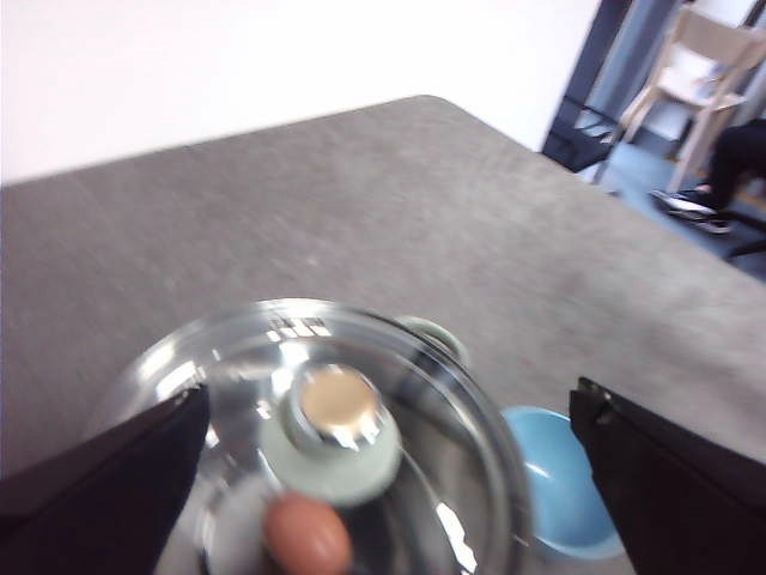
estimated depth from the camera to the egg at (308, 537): 32 centimeters
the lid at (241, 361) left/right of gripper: left
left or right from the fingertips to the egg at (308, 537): left
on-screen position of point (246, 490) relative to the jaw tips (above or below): below
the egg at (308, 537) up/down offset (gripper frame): 18 centimeters down
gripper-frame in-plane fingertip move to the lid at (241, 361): 10 centimeters left; 10 centimeters down
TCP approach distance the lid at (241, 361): 21 centimeters
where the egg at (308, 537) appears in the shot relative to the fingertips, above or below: below
